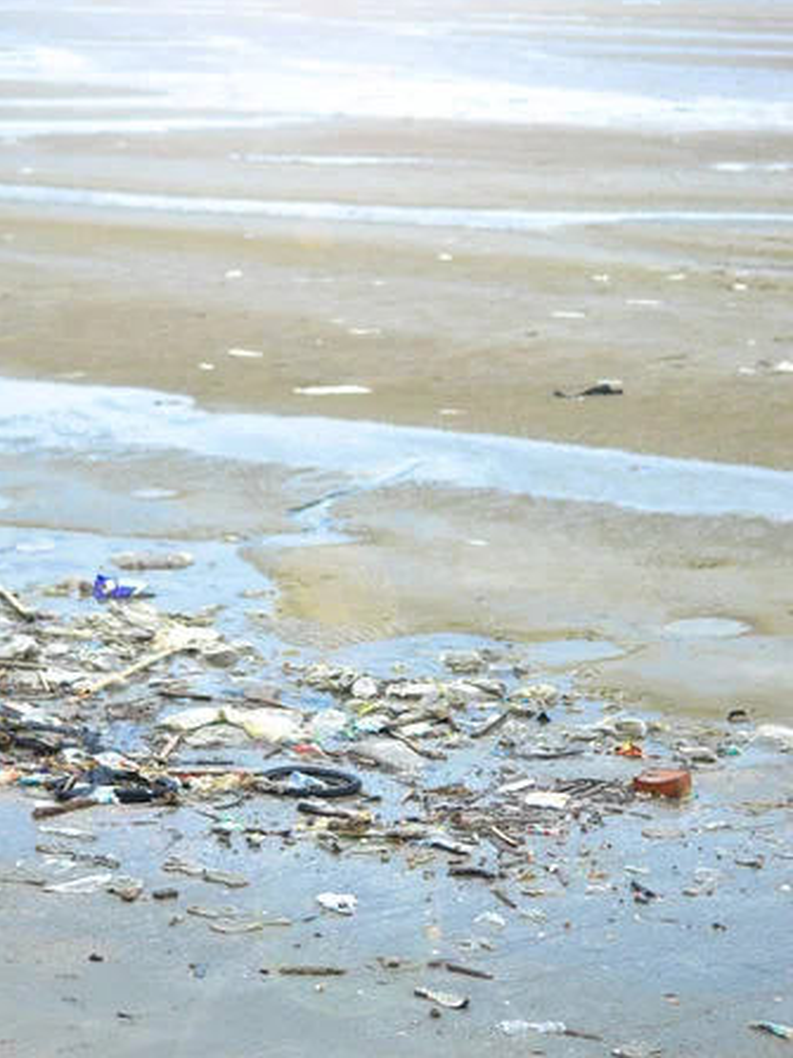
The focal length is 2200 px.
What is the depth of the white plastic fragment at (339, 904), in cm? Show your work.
Edges: (317, 902), (357, 905)
Physical size ~ 11.6 cm
Size in the image = sqrt((357 - 317)**2 + (905 - 902)**2) = 40 px
Distance = focal length * physical size / size in the image = 2200 * 11.6 / 40 = 638.0 cm
